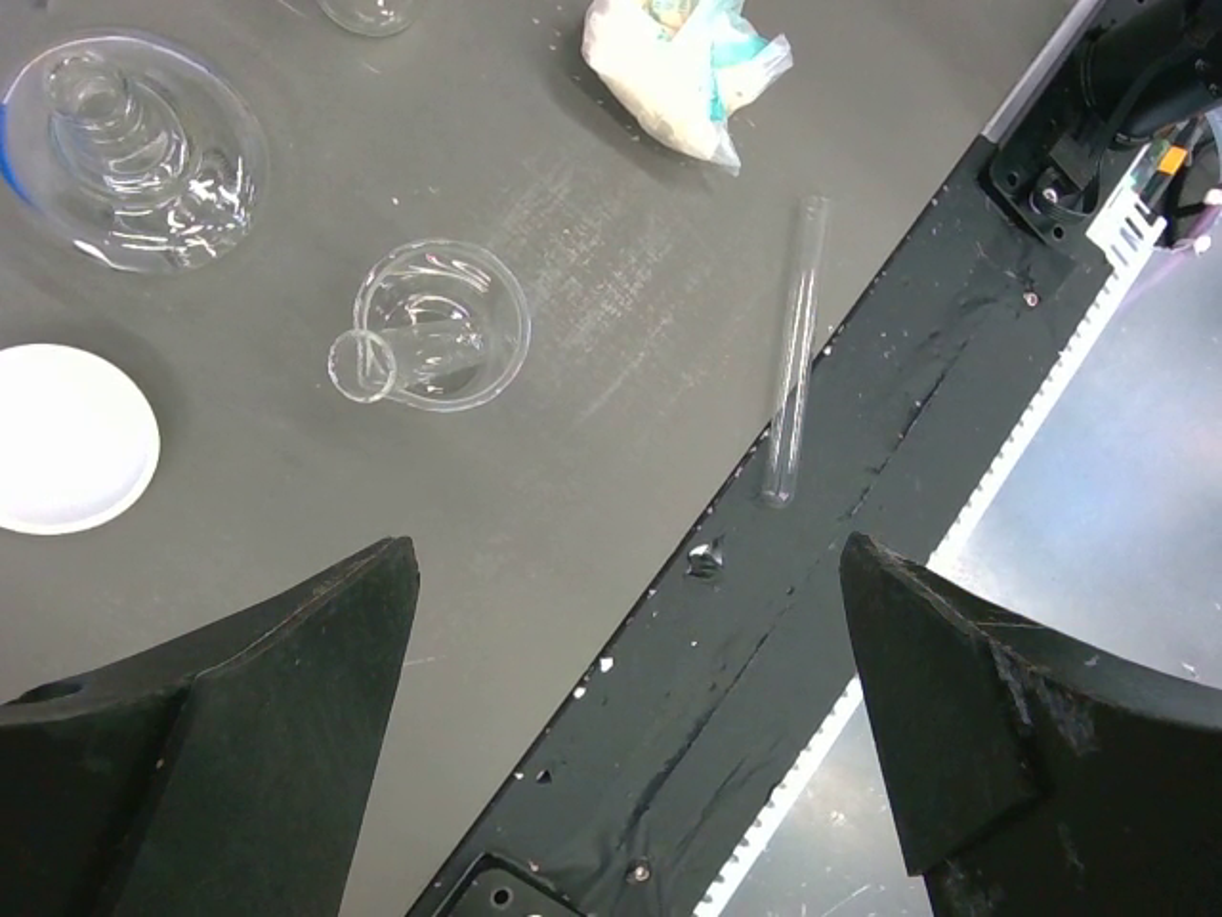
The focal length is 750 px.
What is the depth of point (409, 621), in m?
0.15
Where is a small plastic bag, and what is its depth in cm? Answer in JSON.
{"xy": [684, 62], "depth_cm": 30.3}
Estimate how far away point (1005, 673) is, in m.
0.08
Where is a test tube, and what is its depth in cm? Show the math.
Pixel: (816, 209)
Opposite edges: (776, 507), (817, 196)
Size in pixels = √((817 - 776)² + (507 - 196)²) = 314 px
Real size ≈ 15.5 cm
Distance from the camera = focal length · real size / size in pixels = 750 · 15.5 / 314 = 37.0 cm
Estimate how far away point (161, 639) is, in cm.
28.8
